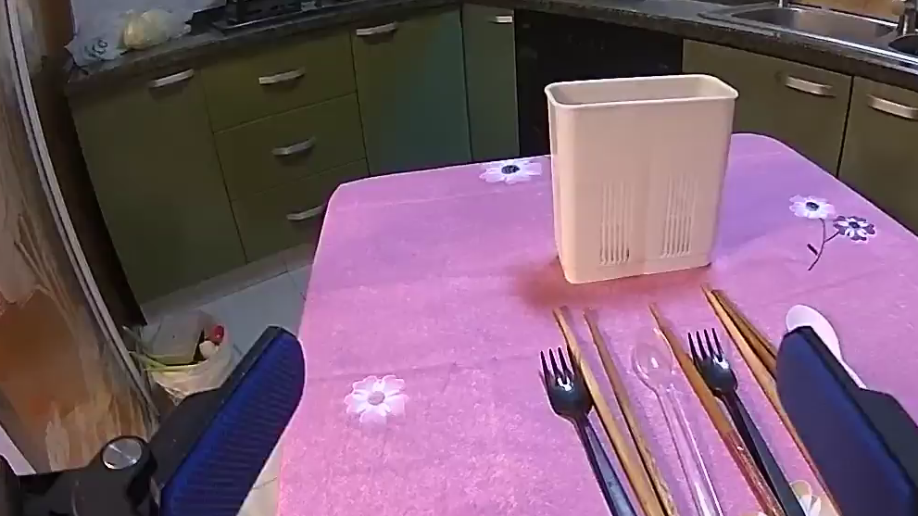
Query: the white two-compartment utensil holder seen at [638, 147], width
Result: 13.7 cm wide.
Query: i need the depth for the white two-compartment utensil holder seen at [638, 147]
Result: Around 42.0 cm.
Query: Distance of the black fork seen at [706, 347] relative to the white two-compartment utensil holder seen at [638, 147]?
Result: 15.6 cm
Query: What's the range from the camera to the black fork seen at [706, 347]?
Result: Estimated at 38.9 cm.
